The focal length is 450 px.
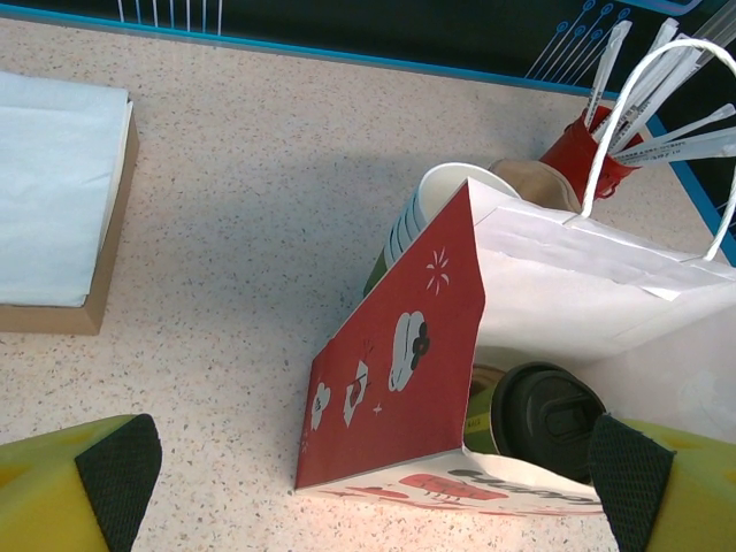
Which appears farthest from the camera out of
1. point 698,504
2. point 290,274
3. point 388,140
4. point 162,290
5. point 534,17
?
point 534,17

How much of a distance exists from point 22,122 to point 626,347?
504 millimetres

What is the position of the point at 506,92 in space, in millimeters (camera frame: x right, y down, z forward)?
(221, -291, 708)

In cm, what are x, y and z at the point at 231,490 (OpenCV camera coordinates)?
(-10.4, 16.4, 33.9)

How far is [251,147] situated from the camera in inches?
19.43

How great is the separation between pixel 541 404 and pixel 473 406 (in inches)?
2.44

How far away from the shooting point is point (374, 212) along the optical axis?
508 millimetres

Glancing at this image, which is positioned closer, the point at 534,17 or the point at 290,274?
the point at 290,274

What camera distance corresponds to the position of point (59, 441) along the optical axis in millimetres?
76

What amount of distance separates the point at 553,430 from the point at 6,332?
408 millimetres

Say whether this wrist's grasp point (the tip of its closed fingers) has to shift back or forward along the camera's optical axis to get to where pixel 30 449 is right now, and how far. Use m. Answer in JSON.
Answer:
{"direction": "back", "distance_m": 0.020}

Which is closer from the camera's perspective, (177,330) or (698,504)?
(698,504)

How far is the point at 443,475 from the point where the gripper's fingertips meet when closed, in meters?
0.088

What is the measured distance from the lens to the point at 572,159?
0.545m

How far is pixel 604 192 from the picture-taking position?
21.79 inches

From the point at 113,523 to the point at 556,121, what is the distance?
78.3 centimetres

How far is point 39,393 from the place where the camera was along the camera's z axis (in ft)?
1.074

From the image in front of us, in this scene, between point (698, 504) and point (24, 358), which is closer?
point (698, 504)

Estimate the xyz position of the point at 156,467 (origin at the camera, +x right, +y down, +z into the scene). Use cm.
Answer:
(-4.4, 4.0, 9.3)

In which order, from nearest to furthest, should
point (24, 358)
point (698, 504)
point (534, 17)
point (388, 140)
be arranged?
1. point (698, 504)
2. point (24, 358)
3. point (388, 140)
4. point (534, 17)

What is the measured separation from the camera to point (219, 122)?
1.625ft

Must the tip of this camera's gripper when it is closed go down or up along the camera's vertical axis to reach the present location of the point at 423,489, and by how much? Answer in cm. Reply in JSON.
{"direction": "down", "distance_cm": 7.5}

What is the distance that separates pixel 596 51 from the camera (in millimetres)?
746

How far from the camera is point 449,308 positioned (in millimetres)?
180

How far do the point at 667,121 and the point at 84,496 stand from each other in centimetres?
103.6

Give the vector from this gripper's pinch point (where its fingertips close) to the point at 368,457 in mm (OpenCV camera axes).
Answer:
(-1, 53, 120)

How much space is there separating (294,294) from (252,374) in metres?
0.086
